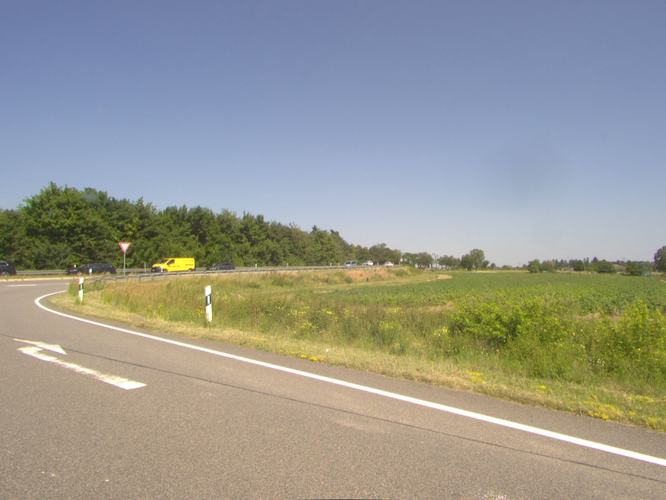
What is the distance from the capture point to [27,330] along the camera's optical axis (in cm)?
941

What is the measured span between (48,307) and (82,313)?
274 centimetres

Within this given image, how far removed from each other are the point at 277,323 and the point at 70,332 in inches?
196

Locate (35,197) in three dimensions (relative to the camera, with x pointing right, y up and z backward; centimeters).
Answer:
(-3339, 567, -4693)

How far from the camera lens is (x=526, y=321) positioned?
25.3 ft

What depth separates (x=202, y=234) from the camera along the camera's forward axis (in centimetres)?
6983

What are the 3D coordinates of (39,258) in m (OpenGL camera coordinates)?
(-32.98, -0.96, -46.82)

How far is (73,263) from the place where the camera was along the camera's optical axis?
157 ft

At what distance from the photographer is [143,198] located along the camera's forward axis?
2380 inches

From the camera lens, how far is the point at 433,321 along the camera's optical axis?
34.0 ft

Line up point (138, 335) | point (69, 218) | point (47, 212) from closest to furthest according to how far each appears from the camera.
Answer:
1. point (138, 335)
2. point (47, 212)
3. point (69, 218)

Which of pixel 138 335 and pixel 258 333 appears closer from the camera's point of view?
pixel 138 335

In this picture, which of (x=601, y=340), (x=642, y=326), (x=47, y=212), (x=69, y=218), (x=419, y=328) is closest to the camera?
(x=642, y=326)

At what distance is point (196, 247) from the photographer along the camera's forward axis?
61.8 metres

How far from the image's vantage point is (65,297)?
63.3ft

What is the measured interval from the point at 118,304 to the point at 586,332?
56.2ft

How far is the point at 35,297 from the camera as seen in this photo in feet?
62.9

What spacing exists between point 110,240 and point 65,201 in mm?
6511

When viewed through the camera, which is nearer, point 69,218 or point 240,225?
point 69,218

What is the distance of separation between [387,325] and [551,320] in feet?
12.1

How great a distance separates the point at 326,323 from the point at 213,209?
2417 inches

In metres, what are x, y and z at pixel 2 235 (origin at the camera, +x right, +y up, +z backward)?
(-36.48, 1.52, -46.18)

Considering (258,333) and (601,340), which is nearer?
(601,340)
